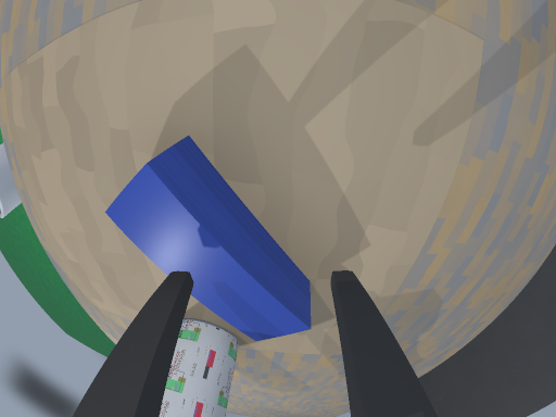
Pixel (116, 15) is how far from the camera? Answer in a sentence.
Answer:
Pixel (116, 15) has a depth from the camera of 6.6 cm.
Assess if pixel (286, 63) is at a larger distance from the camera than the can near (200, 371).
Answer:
No
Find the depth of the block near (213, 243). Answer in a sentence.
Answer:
Judging by eye, the block near (213, 243) is 8.8 cm from the camera.
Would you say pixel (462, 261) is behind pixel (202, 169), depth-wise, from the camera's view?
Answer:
Yes
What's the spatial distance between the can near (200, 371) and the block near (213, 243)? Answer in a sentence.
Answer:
The block near (213, 243) lies at a distance from the can near (200, 371) of about 14.2 cm.
